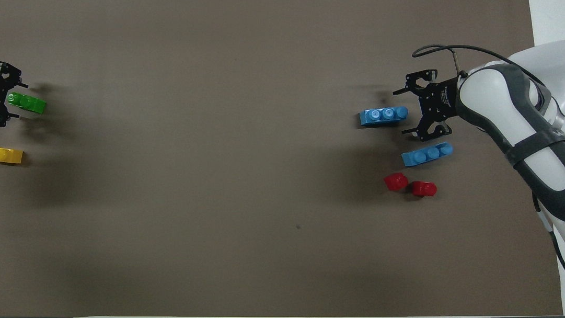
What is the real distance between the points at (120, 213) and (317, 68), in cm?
58.6
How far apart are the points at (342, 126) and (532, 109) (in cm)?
41.0
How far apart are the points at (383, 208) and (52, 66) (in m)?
0.87
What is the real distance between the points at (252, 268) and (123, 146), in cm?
41.3
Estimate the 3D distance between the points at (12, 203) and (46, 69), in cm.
33.1
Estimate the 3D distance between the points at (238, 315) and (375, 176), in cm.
45.3
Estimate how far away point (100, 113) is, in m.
0.86
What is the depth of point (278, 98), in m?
0.87
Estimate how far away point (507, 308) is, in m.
0.81
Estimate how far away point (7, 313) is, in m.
0.81
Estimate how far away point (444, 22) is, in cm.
88.8
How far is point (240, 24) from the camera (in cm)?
88.9
